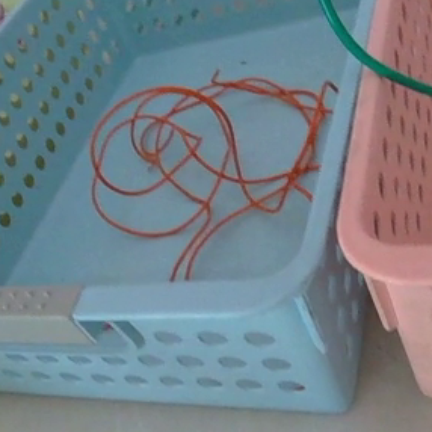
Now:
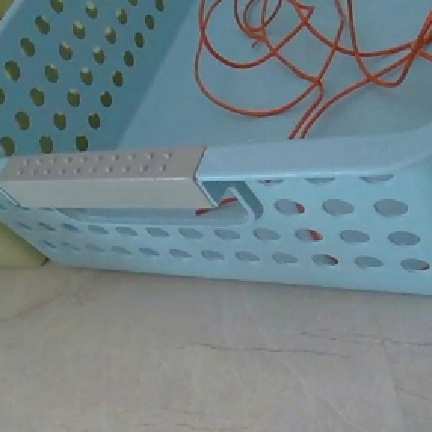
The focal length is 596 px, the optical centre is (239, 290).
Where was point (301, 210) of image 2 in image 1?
[179, 340]
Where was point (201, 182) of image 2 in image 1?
[78, 321]
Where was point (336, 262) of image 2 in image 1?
[219, 384]
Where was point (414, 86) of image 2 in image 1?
[291, 213]
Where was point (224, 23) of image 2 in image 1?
[122, 147]
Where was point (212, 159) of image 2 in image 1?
[88, 299]
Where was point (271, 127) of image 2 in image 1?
[163, 248]
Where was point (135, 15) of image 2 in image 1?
[35, 140]
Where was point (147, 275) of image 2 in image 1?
[41, 396]
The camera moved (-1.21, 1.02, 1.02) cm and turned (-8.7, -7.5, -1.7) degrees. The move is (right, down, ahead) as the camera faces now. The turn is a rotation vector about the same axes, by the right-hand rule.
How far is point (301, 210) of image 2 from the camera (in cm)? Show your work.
Match in image 1: (179, 340)
Lens distortion: small
Corrected for the turn = (179, 340) rotated by (8.7, 7.5, 1.7) degrees = (257, 249)
Parallax in x = 257 − 301 = -44 px
Pixels from centre = 257 − 239 = 18 px
Depth = (focal length × move right − pixels from centre × move ahead) / parallax = (596 × (-1.21) − 18 × 1.02) / (-44) = (-721.16 − 18.36) / (-44) = -739.52 / (-44) = 16.8 cm
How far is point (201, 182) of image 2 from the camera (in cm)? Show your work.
Match in image 1: (78, 321)
Lens distortion: small
Corrected for the turn = (78, 321) rotated by (8.7, 7.5, 1.7) degrees = (159, 227)
Parallax in y = 227 − 182 = 45 px
Pixels from centre = 227 − 290 = -63 px
Depth = (focal length × move down − pixels from centre × move ahead) / parallax = (596 × 1.02 − (-63) × 1.02) / 45 = (607.92 − (-64.26)) / 45 = 672.18 / 45 = 14.9 cm
